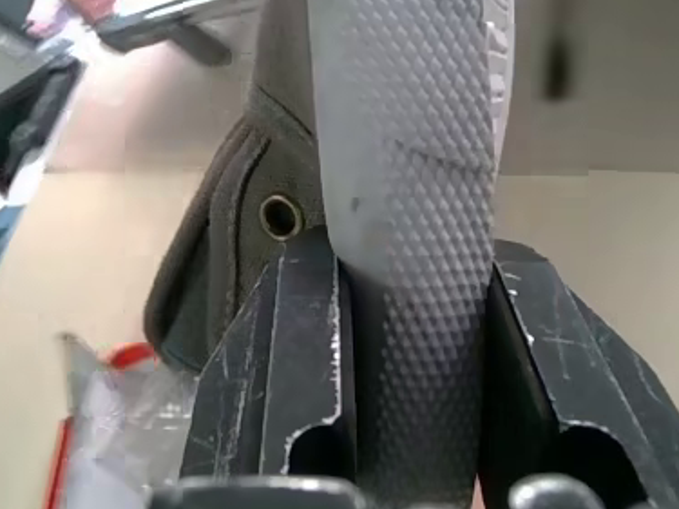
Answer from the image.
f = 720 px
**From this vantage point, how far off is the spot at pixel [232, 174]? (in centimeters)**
12.7 centimeters

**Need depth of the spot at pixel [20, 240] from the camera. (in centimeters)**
67.6 centimeters

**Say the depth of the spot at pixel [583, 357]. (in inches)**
2.6 inches

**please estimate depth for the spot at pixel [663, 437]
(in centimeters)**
6.1 centimeters

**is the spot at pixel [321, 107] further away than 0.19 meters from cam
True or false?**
False

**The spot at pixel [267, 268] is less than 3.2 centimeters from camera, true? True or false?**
False

